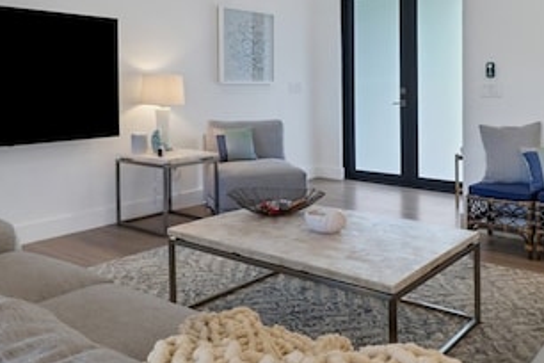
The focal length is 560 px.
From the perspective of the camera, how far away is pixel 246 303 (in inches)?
121

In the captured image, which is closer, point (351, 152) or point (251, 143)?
point (251, 143)

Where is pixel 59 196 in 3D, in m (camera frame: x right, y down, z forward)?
(-1.58, 0.09, 4.51)

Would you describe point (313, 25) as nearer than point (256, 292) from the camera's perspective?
No

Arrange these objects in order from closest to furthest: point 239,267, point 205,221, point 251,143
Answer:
point 205,221
point 239,267
point 251,143

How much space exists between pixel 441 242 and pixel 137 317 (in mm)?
1327

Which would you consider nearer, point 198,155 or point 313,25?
point 198,155

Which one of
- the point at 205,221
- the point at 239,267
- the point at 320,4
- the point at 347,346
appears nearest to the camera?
the point at 347,346

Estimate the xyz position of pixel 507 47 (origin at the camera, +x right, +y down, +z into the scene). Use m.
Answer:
(1.78, -1.01, 3.97)

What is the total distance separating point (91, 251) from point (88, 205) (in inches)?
27.3

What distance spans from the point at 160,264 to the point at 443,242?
1.94 metres

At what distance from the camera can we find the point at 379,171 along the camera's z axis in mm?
6496

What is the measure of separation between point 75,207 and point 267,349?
405 cm

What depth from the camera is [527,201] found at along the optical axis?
11.7ft

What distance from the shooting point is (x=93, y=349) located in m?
0.85

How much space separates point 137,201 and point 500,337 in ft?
11.0

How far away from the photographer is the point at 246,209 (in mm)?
3206

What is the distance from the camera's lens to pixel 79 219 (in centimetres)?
462

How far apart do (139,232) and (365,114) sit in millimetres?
3119

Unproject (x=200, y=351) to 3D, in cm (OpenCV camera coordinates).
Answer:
(-7, 18, 65)

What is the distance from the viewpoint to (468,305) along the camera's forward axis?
289 centimetres

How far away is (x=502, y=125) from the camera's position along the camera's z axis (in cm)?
406

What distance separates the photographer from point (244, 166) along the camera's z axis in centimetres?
496
